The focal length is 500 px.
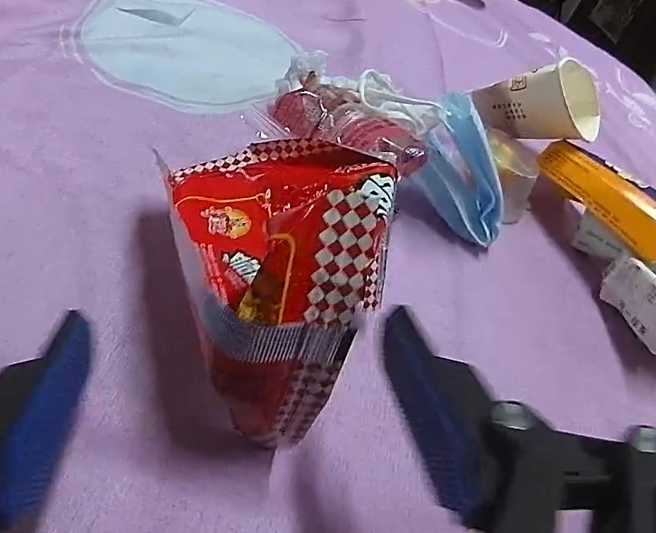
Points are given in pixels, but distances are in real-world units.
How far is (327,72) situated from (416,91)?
7.2cm

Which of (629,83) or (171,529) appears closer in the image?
(171,529)

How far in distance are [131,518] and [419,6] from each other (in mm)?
571

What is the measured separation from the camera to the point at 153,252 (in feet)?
0.57

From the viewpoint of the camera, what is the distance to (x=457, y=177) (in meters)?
0.23

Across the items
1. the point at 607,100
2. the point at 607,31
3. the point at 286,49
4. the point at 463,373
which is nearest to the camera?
the point at 463,373

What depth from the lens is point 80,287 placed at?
0.15 meters

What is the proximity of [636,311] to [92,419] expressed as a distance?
0.874 ft

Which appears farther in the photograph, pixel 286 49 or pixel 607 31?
pixel 607 31

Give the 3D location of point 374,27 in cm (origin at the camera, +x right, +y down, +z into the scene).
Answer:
(4.6, -20.3, 39.5)

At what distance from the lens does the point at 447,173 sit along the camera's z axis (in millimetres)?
232

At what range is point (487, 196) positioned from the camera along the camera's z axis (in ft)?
0.78

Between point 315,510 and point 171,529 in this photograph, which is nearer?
point 171,529

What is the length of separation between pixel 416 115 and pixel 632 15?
6.540 feet

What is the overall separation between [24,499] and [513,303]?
0.735 ft

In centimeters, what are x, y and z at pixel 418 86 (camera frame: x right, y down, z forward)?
(7.1, -13.0, 34.9)

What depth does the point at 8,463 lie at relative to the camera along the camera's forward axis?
6.1 centimetres

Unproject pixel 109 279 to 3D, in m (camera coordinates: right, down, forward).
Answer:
(-0.074, 0.006, 0.158)

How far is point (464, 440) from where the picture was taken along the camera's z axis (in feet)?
0.26

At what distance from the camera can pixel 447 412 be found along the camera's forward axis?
0.284 feet

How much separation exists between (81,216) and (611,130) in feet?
1.72

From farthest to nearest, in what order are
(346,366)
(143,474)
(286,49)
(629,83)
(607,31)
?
1. (607,31)
2. (629,83)
3. (286,49)
4. (346,366)
5. (143,474)

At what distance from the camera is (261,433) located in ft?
0.41
